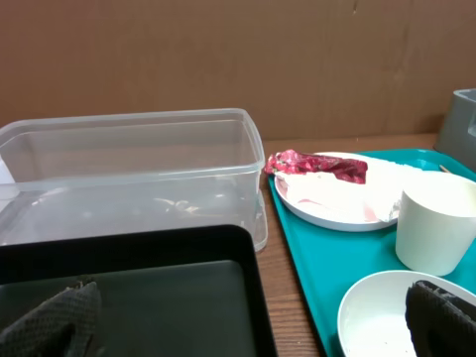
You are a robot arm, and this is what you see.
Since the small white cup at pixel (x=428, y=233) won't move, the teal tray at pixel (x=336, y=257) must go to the right in the image to meet it.
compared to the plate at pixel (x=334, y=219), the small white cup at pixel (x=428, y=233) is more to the right in this shot.
